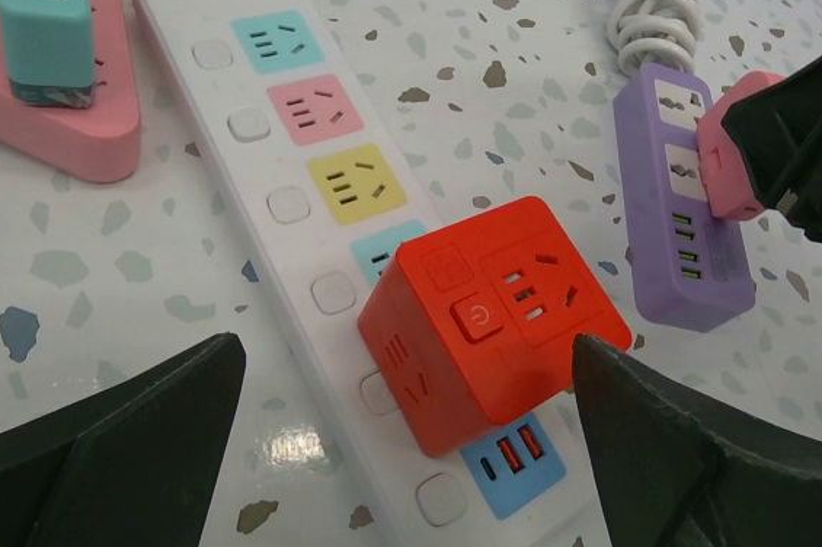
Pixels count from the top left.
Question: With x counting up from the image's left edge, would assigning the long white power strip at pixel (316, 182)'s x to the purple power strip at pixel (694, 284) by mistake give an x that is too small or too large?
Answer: too small

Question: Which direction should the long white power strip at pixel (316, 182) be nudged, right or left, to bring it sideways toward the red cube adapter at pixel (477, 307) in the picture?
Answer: right

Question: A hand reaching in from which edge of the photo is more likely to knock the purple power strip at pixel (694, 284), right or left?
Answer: right

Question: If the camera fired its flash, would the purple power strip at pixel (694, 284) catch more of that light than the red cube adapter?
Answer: no

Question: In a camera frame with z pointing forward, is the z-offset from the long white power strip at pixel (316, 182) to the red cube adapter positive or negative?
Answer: negative

